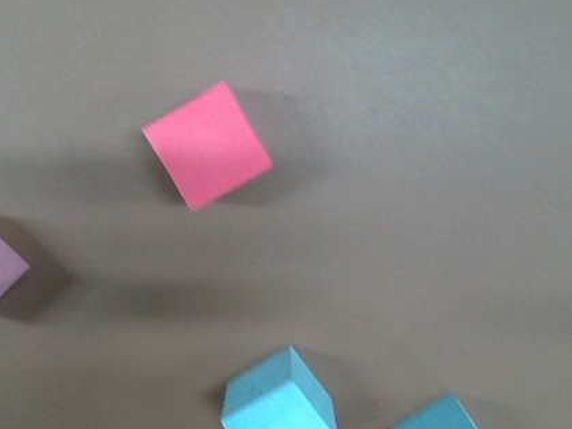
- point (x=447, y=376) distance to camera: 16 inches.
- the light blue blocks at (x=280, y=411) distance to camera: 14 inches.
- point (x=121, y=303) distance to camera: 16 inches.
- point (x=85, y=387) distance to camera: 16 inches.
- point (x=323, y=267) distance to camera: 16 inches.
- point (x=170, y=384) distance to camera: 16 inches.
